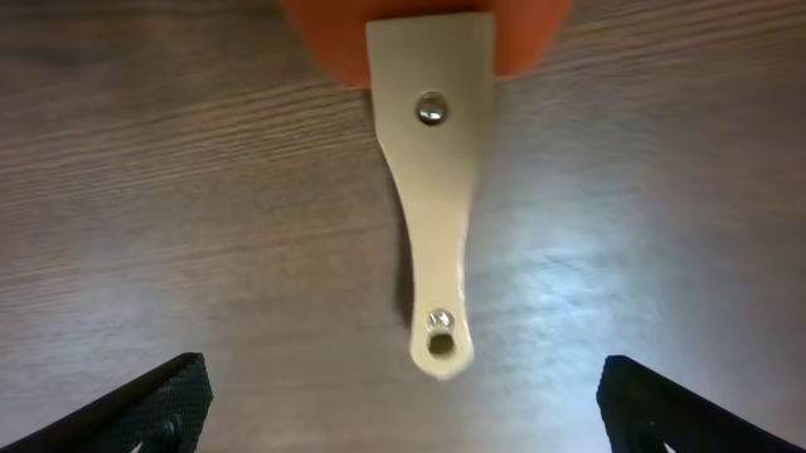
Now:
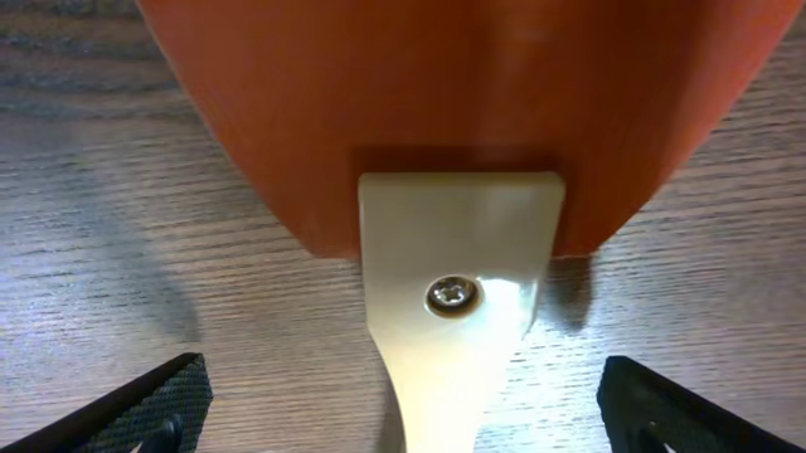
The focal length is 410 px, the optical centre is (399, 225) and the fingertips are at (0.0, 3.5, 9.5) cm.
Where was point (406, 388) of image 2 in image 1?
[409, 186]
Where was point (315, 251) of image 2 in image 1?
[341, 79]
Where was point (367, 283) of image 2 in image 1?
[375, 100]
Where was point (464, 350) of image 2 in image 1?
[443, 152]
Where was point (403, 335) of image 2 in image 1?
[402, 142]
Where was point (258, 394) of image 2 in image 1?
[306, 238]
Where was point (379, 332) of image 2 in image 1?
[385, 139]
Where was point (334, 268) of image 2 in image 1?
[356, 119]
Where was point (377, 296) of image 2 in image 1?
[382, 111]
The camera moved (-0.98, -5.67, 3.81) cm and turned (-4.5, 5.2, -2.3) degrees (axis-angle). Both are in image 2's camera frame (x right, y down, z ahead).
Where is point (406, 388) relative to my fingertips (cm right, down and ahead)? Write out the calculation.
Match in image 1: (409, 186)
Lens distortion: small
Without the rotation = (409, 186) rotated by (4.5, -5.2, 2.3) degrees = (374, 153)
Disparity in y = 153 - 388 = -235 px
Pixels from centre = 153 - 225 = -72 px
Depth = (focal length * move down - pixels from centre * move ahead) / disparity = (410 * (-5.67) - (-72) * 3.81) / (-235) = (-2324.7 - (-274.32)) / (-235) = -2050.38 / (-235) = 8.7 cm
Right of the camera = (x - centre x) * depth / focal length = (406 - 399) * 8.7 / 410 = 0.1 cm
Down from the camera = (y - centre y) * depth / focal length = (388 - 225) * 8.7 / 410 = 3.5 cm
Offset = (right, down, depth) - fingertips = (0.1, 3.5, 8.7) - (0.0, 3.5, 9.5) = (0.1, 0.0, -0.8) cm
If I closed now, would that point be between the fingertips? yes
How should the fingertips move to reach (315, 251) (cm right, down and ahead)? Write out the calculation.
Match in image 1: (341, 79)
Lens distortion: small
Without the rotation = (341, 79) rotated by (4.5, -5.2, 2.3) degrees = (307, 36)
Disparity in y = 36 - 251 = -215 px
Pixels from centre = 36 - 225 = -189 px
Depth = (focal length * move down - pixels from centre * move ahead) / disparity = (410 * (-5.67) - (-189) * 3.81) / (-215) = (-2324.7 - (-720.09)) / (-215) = -1604.61 / (-215) = 7.5 cm
Right of the camera = (x - centre x) * depth / focal length = (315 - 399) * 7.5 / 410 = -1.5 cm
Down from the camera = (y - centre y) * depth / focal length = (251 - 225) * 7.5 / 410 = 0.5 cm
Offset = (right, down, depth) - fingertips = (-1.5, 0.5, 7.5) - (0.0, 3.5, 9.5) = (-1.5, -3.0, -2.0) cm
If I closed now, would that point be between the fingertips? no
